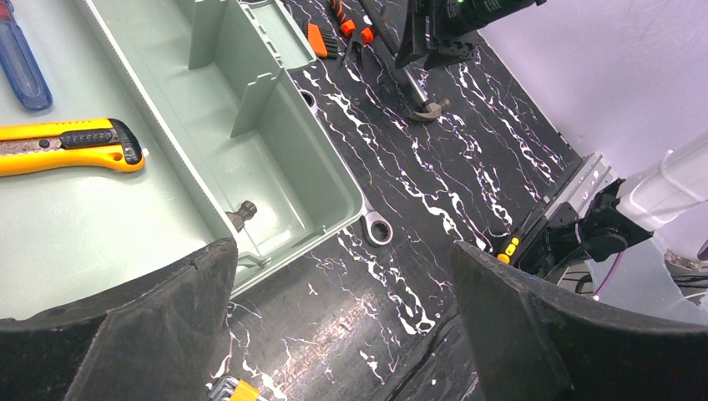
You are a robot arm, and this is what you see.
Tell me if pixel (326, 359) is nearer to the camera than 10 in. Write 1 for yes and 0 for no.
0
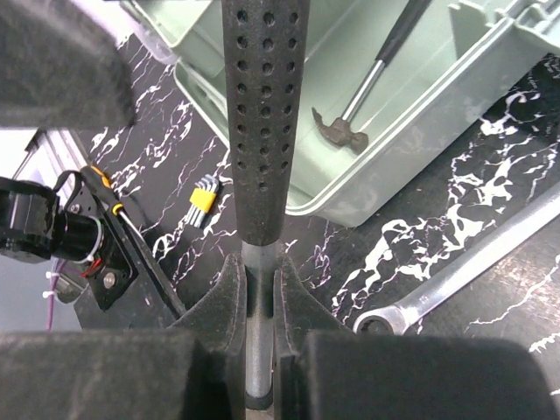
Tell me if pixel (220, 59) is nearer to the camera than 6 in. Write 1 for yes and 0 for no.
0
